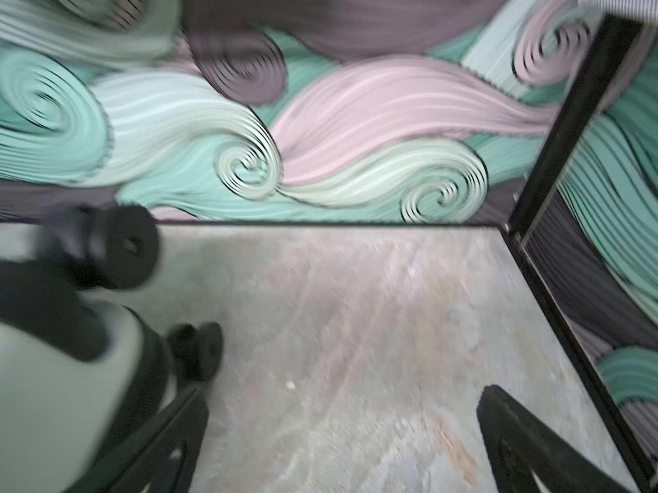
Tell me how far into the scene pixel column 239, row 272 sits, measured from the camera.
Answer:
16.4 in.
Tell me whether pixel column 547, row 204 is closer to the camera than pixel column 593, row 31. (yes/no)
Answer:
No.
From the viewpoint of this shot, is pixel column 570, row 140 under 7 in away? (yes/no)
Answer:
No.
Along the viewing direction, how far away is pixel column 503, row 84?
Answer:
14.8 in.
